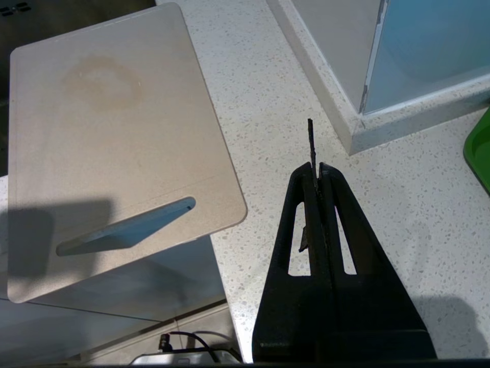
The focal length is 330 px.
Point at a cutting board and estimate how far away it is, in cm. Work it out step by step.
Position in the image: (111, 143)
Opposite edges: (8, 179), (214, 109)
Size in the image = √((214 - 8)² + (179 - 109)²) = 218 px
Physical size ≈ 24.8 cm
Depth = focal length × physical size / size in the image = 330 × 24.8 / 218 = 37.5 cm
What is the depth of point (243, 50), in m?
0.460
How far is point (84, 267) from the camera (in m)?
0.331
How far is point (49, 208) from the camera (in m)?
0.359
